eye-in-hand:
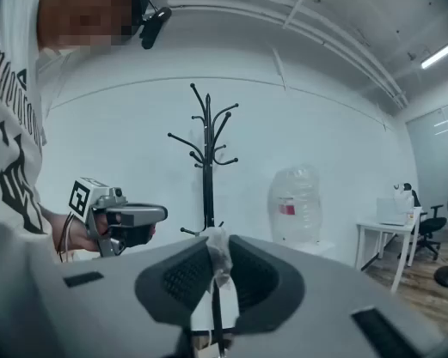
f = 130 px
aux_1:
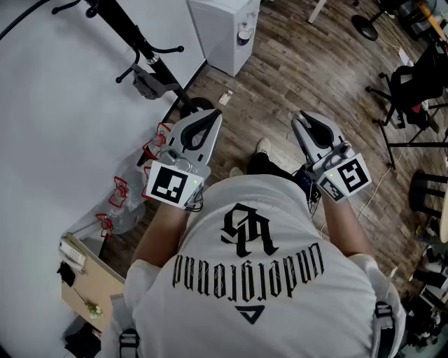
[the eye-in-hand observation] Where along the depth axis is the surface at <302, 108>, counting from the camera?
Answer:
1019mm.
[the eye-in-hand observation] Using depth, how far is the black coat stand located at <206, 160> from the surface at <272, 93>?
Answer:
921mm.
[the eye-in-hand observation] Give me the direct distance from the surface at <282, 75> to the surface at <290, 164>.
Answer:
930mm.
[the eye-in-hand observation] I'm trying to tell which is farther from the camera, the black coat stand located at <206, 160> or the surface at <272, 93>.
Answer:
The surface at <272, 93>.
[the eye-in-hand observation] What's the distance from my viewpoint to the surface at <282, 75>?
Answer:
1010mm.
